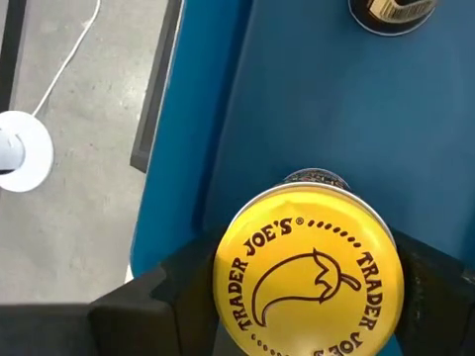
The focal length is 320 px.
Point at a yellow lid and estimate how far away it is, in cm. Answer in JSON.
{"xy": [310, 275], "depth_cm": 7.6}
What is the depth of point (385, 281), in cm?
7.6
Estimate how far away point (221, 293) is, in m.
0.080
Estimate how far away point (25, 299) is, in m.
1.229
